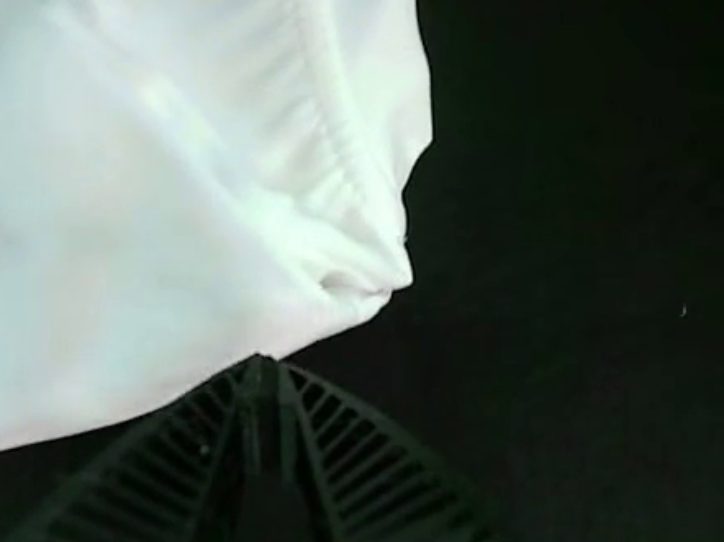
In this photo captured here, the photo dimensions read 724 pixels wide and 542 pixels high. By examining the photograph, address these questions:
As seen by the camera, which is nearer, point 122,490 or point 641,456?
point 122,490

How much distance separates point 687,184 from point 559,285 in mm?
42

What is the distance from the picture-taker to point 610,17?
18.5cm

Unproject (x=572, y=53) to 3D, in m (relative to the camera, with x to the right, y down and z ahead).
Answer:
(0.052, -0.054, 0.184)

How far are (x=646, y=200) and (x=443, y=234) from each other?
0.05 metres

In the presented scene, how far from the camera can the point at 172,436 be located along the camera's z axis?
0.339 feet

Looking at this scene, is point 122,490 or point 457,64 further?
point 457,64

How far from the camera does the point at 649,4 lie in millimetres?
186

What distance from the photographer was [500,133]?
182mm

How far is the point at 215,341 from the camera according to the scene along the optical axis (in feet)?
0.53

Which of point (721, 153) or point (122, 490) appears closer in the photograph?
point (122, 490)

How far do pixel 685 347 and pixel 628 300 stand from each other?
0.02 metres

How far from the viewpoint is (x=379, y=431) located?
105 millimetres

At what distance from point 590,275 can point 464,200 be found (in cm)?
3.7

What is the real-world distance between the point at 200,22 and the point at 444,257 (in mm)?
79

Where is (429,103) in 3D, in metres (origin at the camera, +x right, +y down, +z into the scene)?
(0.016, -0.040, 0.179)

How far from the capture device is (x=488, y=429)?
7.22 inches

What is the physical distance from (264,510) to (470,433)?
5.3 centimetres

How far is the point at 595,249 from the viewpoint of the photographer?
0.19m

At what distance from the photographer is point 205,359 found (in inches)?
6.33

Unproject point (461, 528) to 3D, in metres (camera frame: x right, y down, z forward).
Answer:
(0.012, 0.031, 0.089)
